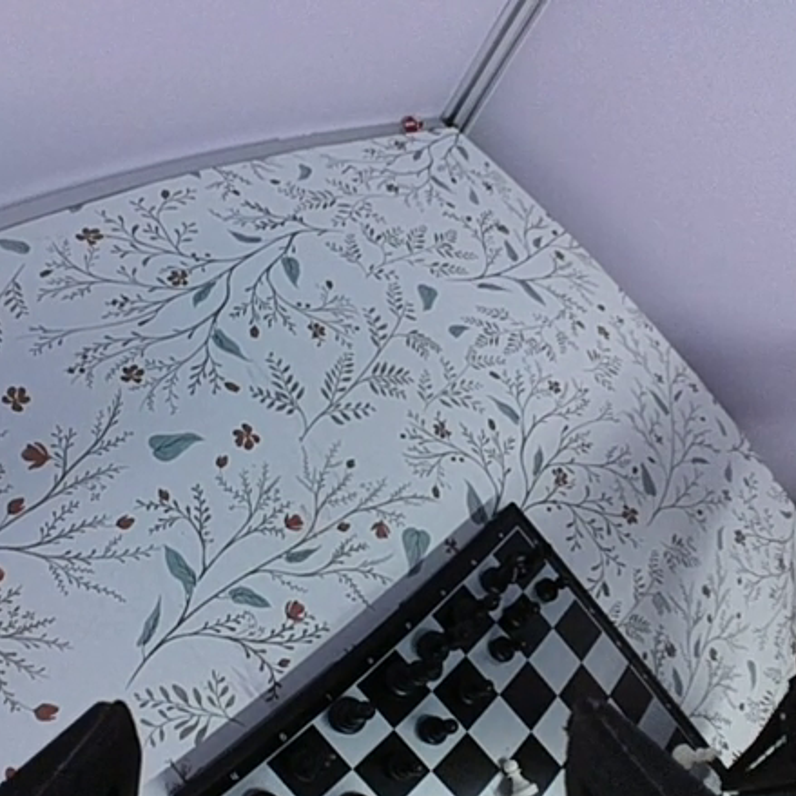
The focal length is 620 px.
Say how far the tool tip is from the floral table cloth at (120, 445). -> 281 mm.
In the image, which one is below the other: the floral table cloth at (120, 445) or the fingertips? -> The fingertips.
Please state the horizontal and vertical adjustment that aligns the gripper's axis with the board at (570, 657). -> 139 mm right / 198 mm down.
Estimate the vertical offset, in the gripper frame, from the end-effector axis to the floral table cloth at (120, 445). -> 68 mm down.
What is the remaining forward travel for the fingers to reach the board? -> 198 mm.
